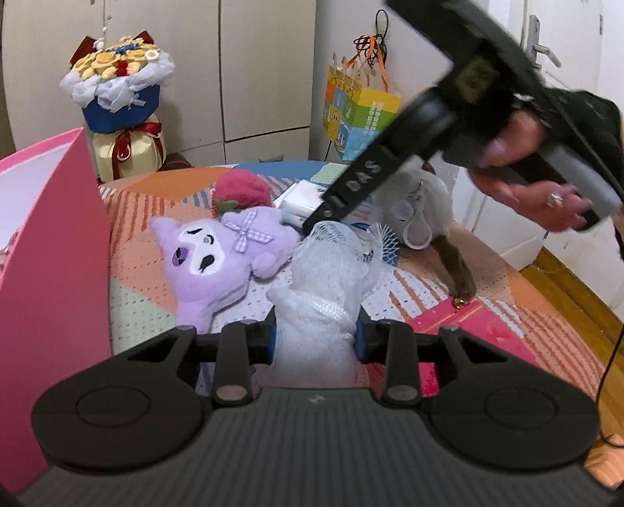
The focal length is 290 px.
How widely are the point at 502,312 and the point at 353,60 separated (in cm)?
74.8

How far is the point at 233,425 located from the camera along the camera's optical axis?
47 millimetres

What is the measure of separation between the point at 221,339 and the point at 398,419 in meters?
0.063

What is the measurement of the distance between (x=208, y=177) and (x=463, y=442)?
403 mm

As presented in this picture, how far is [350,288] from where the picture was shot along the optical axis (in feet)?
0.412

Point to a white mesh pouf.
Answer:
(328,272)

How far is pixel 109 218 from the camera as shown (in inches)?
10.91

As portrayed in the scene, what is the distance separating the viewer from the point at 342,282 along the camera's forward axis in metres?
0.125

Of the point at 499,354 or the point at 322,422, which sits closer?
the point at 322,422

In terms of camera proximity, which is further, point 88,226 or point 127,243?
point 127,243

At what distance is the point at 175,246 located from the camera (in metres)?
0.189

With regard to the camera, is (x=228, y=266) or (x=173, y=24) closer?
(x=228, y=266)

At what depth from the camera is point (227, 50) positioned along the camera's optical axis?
2.407ft

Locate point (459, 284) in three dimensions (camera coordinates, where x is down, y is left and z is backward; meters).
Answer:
(0.036, -0.117, -0.213)

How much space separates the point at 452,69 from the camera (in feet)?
0.363

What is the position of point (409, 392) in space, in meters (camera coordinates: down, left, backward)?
(0.036, -0.022, -0.060)

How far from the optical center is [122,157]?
1.816 feet

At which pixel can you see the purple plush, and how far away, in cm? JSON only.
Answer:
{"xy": [218, 259], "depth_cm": 18.2}

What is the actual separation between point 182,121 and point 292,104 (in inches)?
15.79
